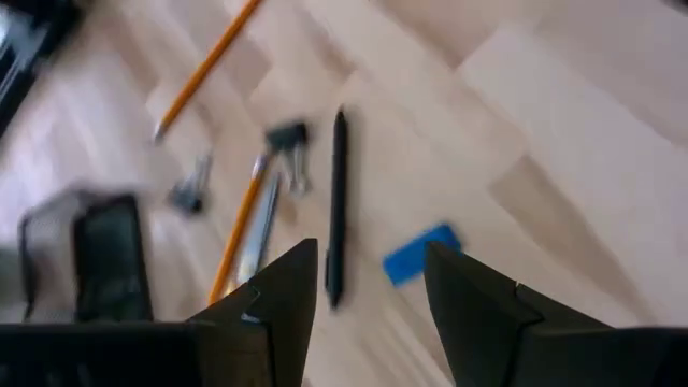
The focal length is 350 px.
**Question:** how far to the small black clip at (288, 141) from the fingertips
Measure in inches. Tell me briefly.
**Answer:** Measured at the fingertips, my distance to the small black clip at (288, 141) is 7.2 inches.

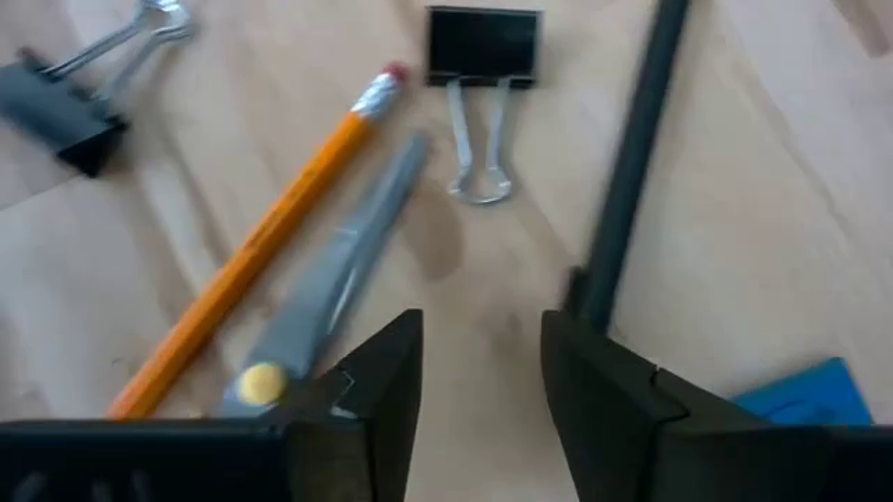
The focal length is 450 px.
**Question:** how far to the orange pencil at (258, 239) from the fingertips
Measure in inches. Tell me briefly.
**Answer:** Measured at the fingertips, my distance to the orange pencil at (258, 239) is 2.6 inches.

